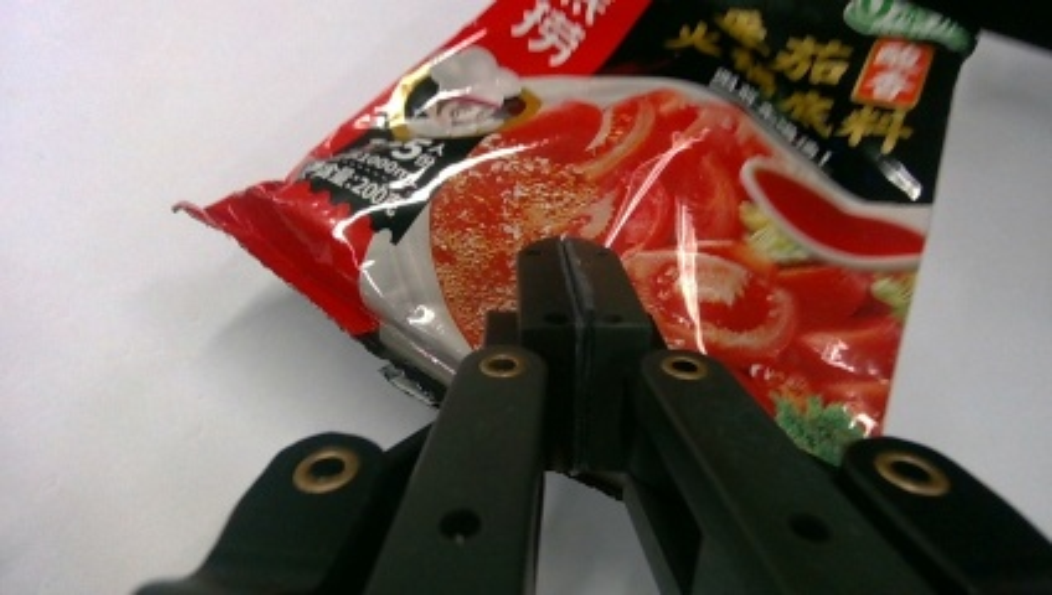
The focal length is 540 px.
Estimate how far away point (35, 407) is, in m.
0.12
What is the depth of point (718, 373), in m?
0.07
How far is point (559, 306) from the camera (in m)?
0.08
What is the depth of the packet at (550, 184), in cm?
13.1
